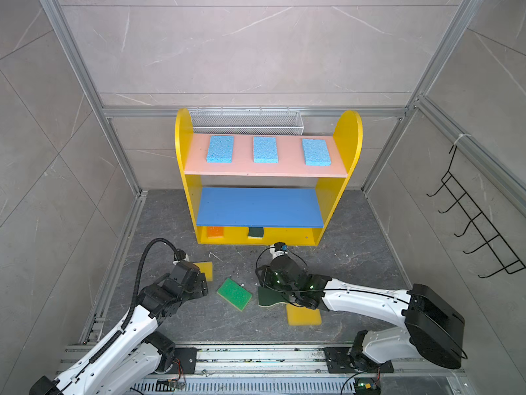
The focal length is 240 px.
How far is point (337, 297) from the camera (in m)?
0.556
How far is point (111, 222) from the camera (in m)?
1.020
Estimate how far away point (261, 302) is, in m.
0.854
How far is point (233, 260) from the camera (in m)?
0.979
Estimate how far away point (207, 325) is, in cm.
82.3
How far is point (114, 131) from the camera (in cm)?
100.0
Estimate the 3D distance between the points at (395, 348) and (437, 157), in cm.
68.5
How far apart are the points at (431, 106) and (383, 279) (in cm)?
64.4
